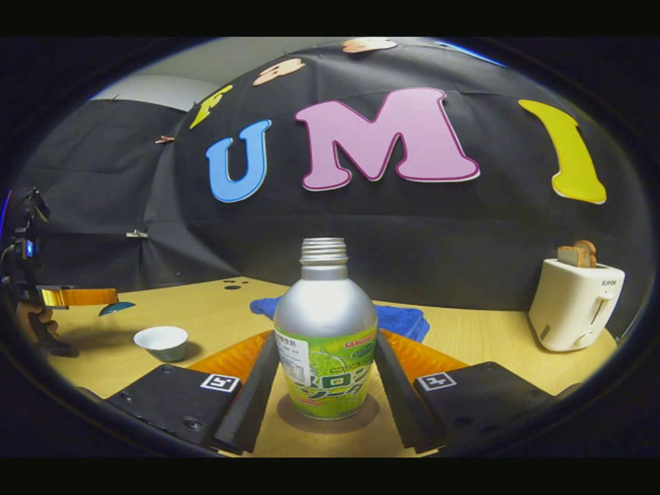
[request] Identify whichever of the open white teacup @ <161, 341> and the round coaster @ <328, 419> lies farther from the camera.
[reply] The more distant is the open white teacup.
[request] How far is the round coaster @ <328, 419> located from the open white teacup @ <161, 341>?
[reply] ~264 mm
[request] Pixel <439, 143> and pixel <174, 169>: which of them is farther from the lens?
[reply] Pixel <174, 169> is farther.
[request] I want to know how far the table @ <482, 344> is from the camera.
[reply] Maybe 268 mm.
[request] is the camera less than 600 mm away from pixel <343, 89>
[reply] yes
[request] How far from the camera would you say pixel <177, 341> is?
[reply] Somewhere near 235 mm.
